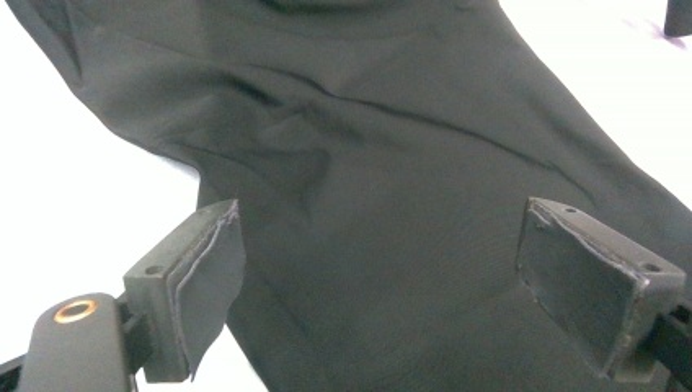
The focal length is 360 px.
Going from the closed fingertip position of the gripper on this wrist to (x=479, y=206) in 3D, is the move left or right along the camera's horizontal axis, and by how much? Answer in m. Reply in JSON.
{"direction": "right", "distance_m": 0.051}

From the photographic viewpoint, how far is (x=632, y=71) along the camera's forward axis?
0.24m

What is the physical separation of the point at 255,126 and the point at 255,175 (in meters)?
0.03

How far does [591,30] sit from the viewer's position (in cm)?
25.0

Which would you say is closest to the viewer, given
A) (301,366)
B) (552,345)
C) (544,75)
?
(301,366)

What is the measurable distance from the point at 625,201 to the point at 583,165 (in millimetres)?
27

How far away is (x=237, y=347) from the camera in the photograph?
0.12 meters

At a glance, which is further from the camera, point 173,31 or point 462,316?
point 173,31

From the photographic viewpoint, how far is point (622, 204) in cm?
18.0

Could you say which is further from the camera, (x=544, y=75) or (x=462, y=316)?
(x=544, y=75)

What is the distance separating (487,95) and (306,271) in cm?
14.1

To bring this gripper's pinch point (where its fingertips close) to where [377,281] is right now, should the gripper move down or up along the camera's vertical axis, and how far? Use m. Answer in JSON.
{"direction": "down", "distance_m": 0.025}

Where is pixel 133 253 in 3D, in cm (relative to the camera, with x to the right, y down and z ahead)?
(-7.5, 2.0, 12.3)

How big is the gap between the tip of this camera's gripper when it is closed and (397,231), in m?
0.04

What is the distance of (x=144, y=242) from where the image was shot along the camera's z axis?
4.95 inches

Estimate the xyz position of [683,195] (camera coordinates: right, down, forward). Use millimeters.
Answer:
(185, -1, 194)

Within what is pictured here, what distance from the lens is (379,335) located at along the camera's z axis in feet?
0.42

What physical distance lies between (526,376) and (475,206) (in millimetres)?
70

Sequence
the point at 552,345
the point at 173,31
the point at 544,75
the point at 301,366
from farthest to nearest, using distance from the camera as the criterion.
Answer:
the point at 544,75 > the point at 173,31 > the point at 552,345 > the point at 301,366

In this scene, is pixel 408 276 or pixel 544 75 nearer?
pixel 408 276

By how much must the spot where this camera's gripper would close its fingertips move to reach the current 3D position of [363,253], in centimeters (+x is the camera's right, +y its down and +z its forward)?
(-0.3, 1.5, 2.6)

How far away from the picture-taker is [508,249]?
0.507 feet

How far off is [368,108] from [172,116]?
3.51 inches

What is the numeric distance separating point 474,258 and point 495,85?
4.28 inches

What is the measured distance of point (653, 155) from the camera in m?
0.20

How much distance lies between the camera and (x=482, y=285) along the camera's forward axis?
14.4 centimetres

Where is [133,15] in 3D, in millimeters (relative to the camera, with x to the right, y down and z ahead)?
(-105, -89, 173)
